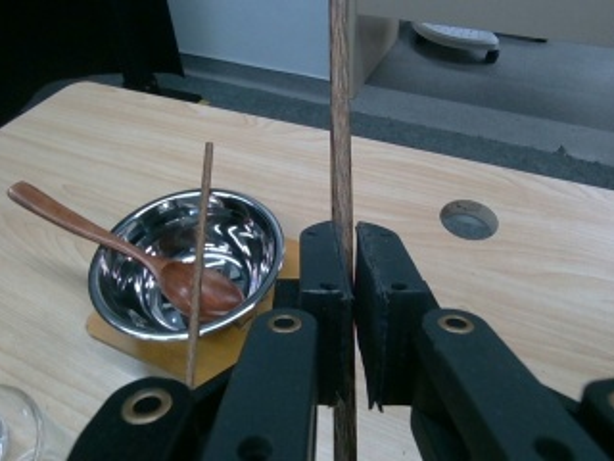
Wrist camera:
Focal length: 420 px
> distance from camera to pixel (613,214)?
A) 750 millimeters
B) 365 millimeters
B) 365 millimeters
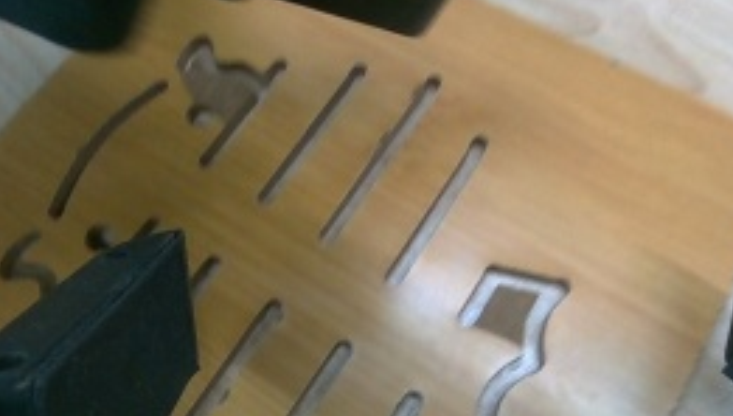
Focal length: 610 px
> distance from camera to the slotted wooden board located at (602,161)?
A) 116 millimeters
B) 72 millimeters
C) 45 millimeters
A) 116 millimeters
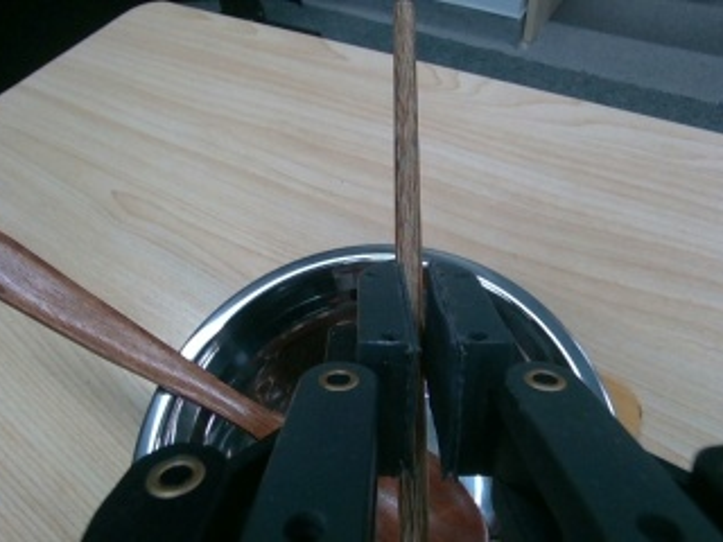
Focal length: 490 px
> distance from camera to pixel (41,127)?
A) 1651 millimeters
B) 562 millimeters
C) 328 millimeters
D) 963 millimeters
C) 328 millimeters
